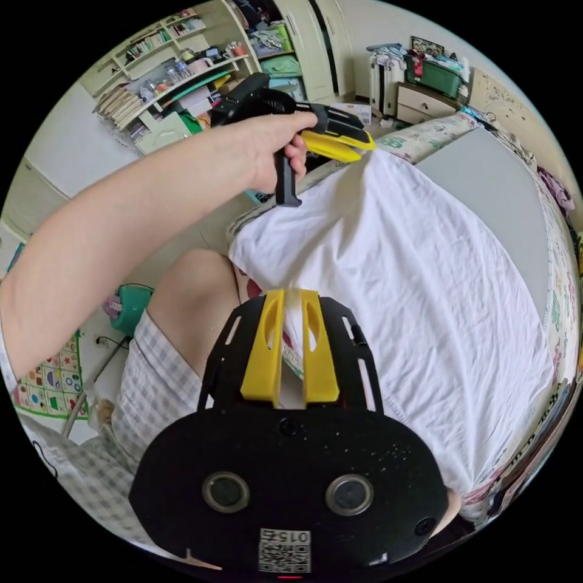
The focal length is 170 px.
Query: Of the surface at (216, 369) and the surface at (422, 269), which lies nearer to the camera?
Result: surface at (216, 369)
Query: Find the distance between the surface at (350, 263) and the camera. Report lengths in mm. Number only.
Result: 237
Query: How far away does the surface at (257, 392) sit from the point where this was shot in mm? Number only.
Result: 60
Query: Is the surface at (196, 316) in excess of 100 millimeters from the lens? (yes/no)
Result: yes
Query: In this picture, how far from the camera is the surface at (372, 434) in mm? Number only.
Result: 41
